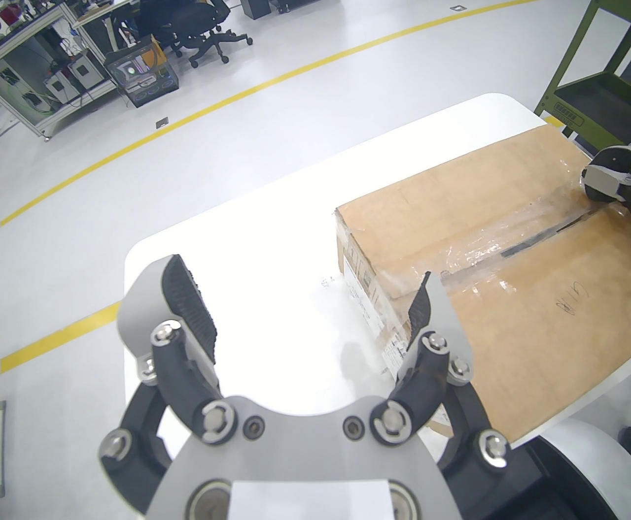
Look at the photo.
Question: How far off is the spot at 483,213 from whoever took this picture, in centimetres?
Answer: around 24.1 centimetres

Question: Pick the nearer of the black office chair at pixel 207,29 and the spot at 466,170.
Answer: the spot at 466,170

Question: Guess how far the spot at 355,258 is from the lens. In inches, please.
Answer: around 10.9 inches

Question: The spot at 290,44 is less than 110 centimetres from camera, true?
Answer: no

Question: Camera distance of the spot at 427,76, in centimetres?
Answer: around 155.8 centimetres

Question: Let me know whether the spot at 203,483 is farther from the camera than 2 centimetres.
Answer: yes

